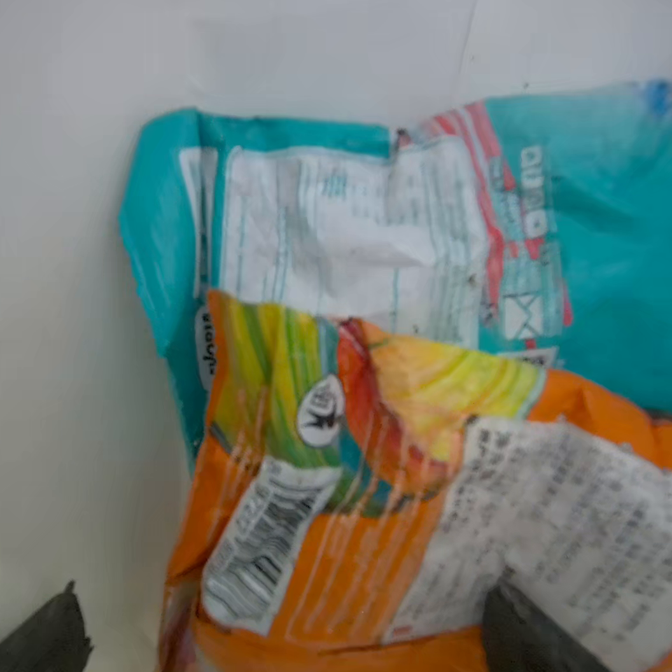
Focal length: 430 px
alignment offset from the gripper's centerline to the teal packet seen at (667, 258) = 7 centimeters right, then 7 centimeters up
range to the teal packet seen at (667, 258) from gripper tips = 10 centimeters
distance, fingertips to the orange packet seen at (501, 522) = 5 centimeters
